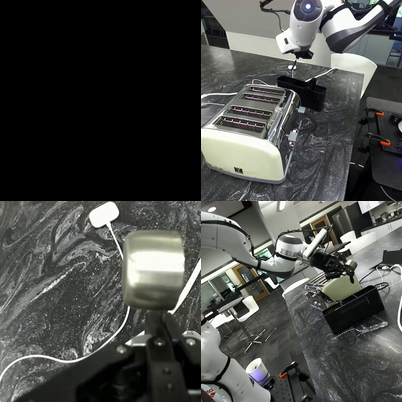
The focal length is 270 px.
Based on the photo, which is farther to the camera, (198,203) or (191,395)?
(198,203)

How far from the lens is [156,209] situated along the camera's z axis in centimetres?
51.6

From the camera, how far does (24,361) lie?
0.465 meters

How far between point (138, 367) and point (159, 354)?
0.012 meters

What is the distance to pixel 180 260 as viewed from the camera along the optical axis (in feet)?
0.423

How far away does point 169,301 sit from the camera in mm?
134

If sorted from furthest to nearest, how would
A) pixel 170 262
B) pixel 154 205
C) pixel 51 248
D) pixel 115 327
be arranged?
1. pixel 51 248
2. pixel 154 205
3. pixel 115 327
4. pixel 170 262

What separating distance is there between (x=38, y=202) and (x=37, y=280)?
0.784 feet

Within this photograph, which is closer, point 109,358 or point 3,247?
point 109,358

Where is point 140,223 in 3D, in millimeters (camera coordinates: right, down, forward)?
(76, -148, 514)

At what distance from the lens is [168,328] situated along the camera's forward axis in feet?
0.470

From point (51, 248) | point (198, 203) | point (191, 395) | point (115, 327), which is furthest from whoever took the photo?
point (51, 248)

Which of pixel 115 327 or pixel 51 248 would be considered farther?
pixel 51 248

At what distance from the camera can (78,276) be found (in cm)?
51.0

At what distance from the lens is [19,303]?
0.535 meters

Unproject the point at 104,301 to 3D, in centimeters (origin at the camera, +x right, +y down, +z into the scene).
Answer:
(0.7, -0.1, 46.2)

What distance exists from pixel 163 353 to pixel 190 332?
27.7 centimetres

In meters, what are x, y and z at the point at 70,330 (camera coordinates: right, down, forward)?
(-0.051, 0.049, 0.459)

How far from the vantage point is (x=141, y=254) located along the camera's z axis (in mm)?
131

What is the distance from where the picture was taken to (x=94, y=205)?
1.932ft

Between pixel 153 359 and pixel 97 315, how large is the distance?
0.346 meters

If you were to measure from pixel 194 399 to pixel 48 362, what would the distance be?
378 millimetres

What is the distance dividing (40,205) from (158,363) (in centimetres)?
63.8
